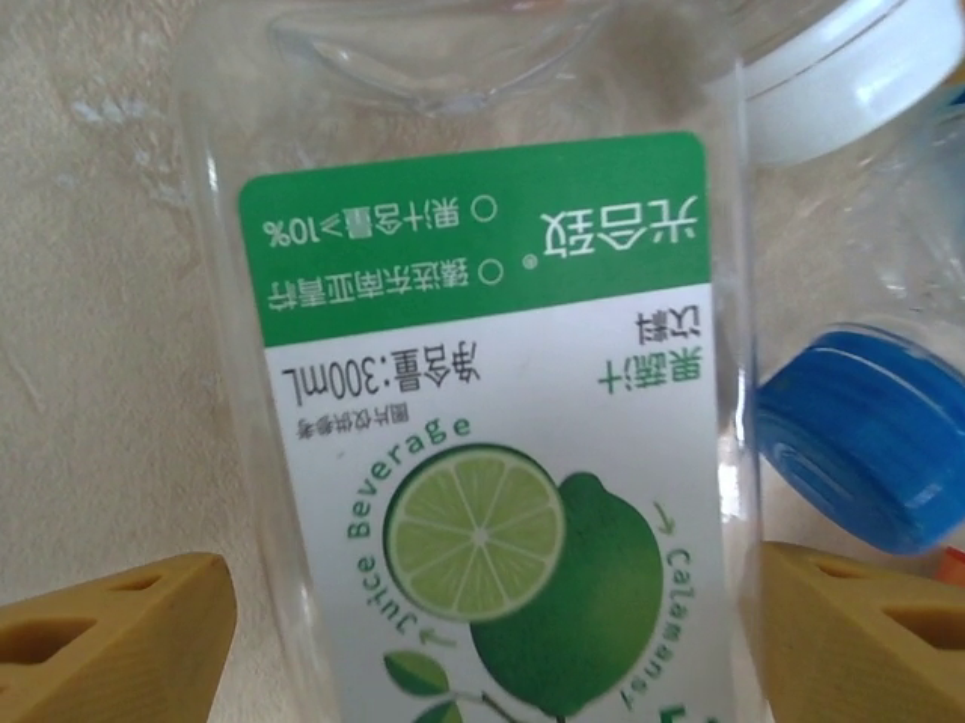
(1) Is the blue cap near [867, 437] close enough for the gripper's fingertips, given they can travel 100 mm at most? Answer yes or no.
Solution: yes
(2) What horizontal direction, left or right, takes the lime label to the blue cap near [867, 437] in this picture?
Solution: right
(3) robot gripper, reach the lime label: which vertical image direction?
Solution: up
